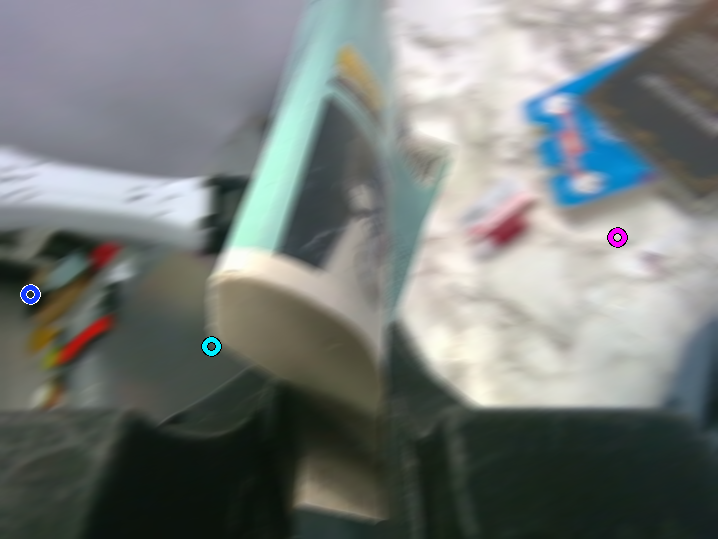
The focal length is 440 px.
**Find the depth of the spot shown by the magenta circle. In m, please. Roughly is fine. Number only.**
0.37

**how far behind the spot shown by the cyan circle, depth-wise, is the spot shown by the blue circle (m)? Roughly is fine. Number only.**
1.89

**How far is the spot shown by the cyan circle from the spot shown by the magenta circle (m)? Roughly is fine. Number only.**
0.51

